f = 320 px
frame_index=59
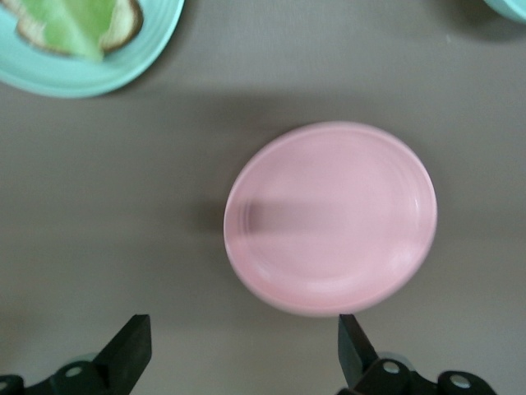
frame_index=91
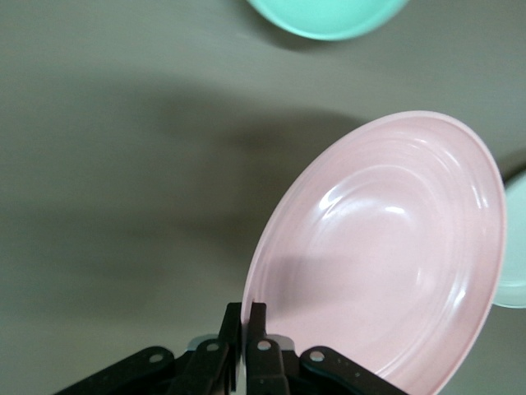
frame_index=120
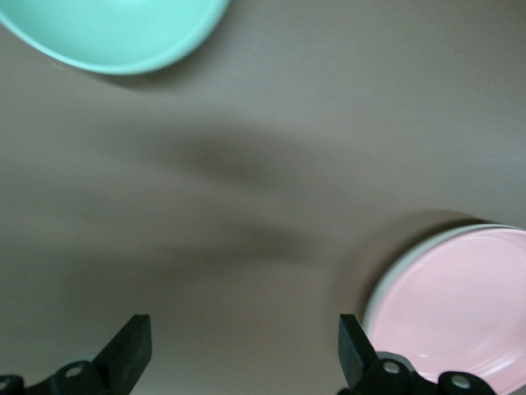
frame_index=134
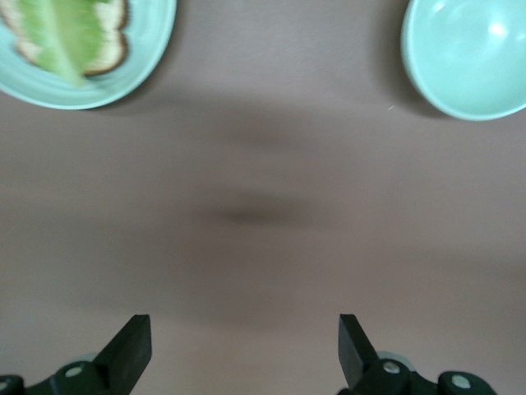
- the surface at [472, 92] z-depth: 27.2 cm
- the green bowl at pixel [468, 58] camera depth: 27.4 cm
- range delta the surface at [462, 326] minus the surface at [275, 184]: 7.2 cm
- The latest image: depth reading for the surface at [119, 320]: 39.2 cm
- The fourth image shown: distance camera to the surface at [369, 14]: 27.2 cm
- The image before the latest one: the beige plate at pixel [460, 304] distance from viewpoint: 30.2 cm
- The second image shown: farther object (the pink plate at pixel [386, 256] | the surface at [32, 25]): The surface at [32, 25]
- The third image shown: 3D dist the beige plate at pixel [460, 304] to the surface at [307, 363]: 15.9 cm
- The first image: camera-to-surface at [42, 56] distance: 24.6 cm
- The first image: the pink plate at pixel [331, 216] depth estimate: 31.6 cm
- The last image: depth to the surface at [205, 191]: 33.0 cm
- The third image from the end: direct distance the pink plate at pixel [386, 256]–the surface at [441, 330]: 6.5 cm
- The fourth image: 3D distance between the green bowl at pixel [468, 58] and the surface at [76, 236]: 42.5 cm
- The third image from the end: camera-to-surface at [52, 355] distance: 36.1 cm
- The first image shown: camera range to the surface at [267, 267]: 32.8 cm
